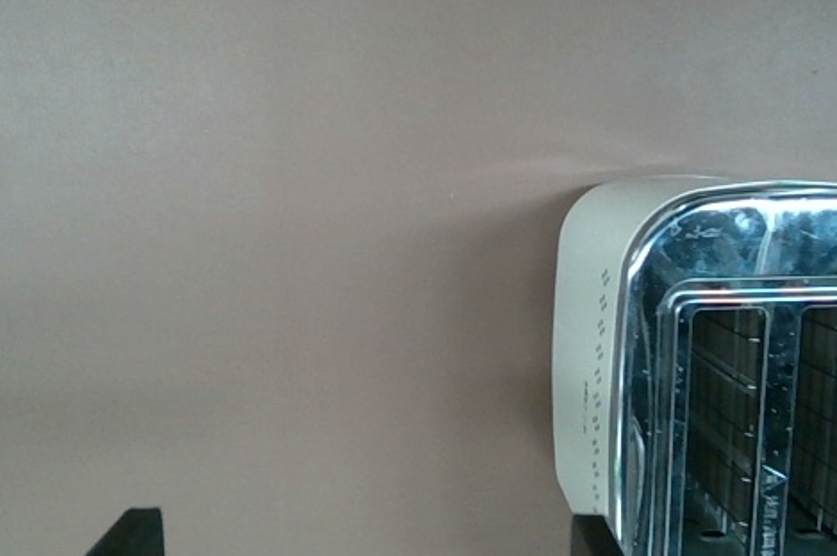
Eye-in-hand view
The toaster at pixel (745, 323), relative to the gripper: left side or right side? right
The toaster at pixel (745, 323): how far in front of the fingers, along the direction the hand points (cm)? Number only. 18.4
